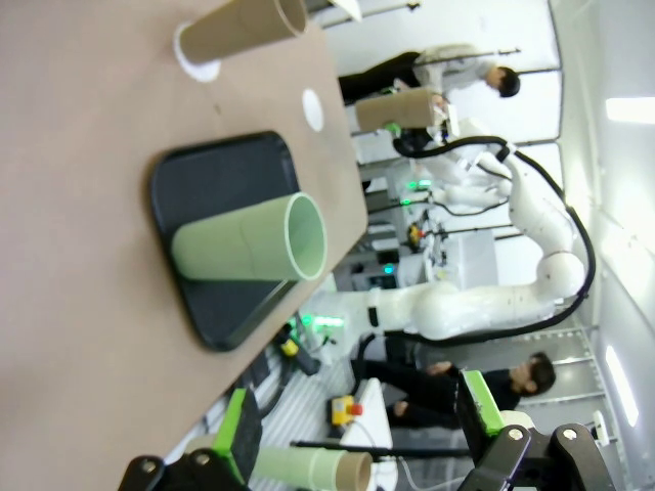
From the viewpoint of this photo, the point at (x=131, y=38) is 34.4 cm away.
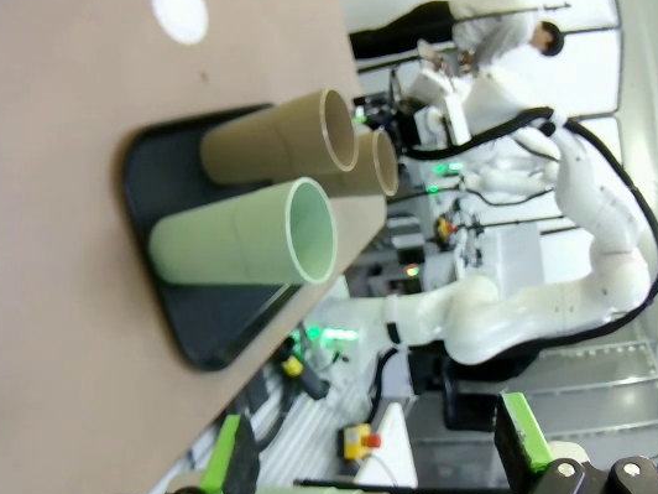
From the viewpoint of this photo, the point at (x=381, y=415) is 124.9 cm away.
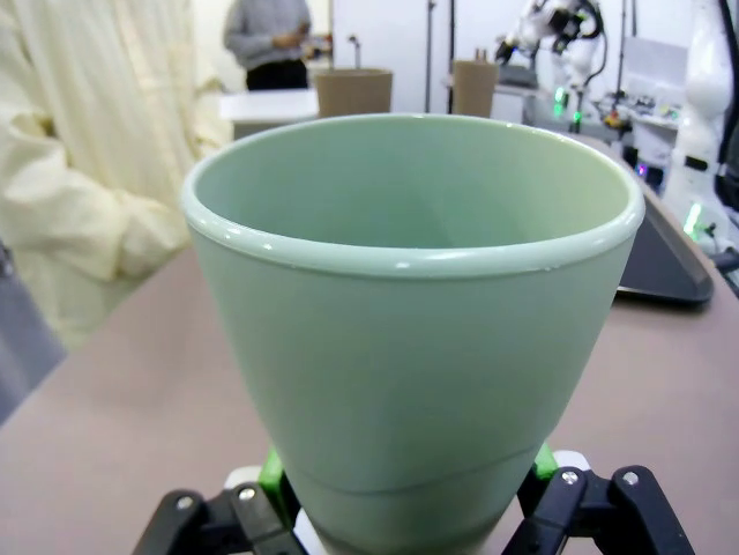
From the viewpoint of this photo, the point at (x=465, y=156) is 11.6 cm away.
